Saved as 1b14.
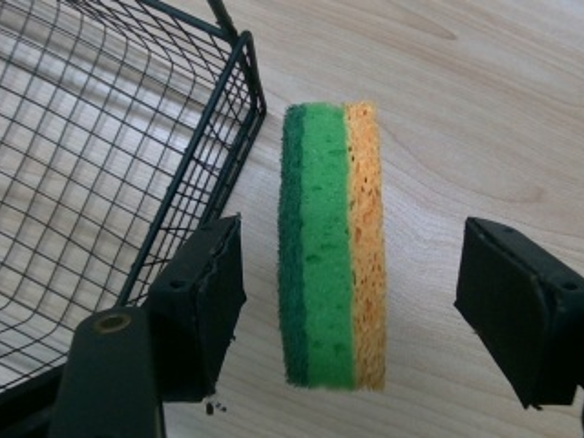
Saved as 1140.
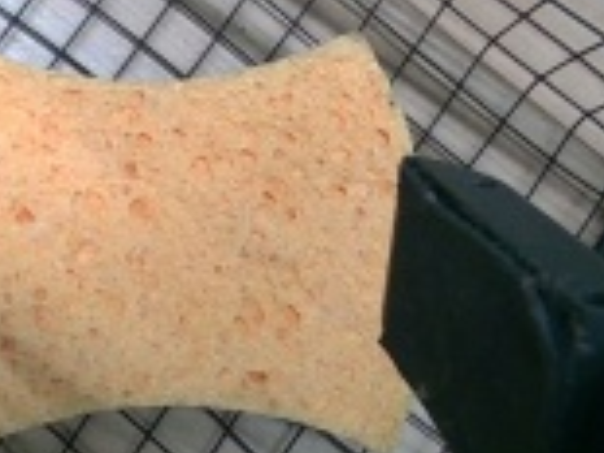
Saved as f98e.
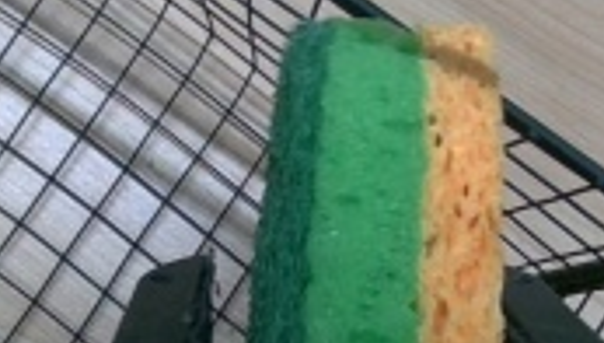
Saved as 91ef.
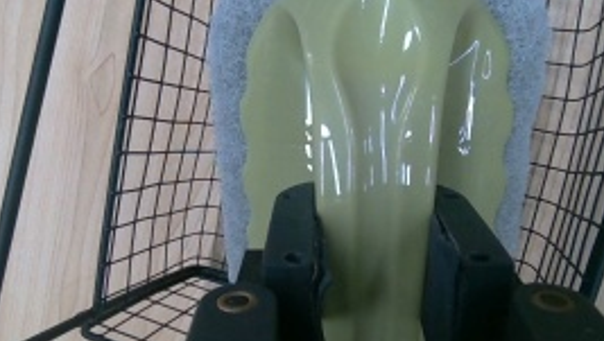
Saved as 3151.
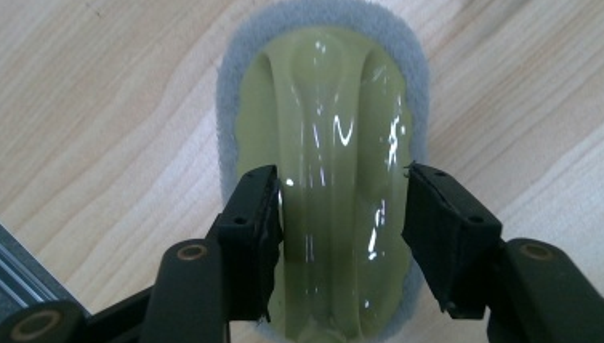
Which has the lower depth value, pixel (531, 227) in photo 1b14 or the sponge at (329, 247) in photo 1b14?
Going with the sponge at (329, 247) in photo 1b14.
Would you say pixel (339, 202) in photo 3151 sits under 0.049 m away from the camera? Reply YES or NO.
NO
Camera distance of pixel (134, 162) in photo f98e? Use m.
0.181 m from the camera.
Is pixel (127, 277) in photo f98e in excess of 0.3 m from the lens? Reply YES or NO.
NO
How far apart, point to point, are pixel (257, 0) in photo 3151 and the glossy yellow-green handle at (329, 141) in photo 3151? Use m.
Around 0.087 m, point to point.
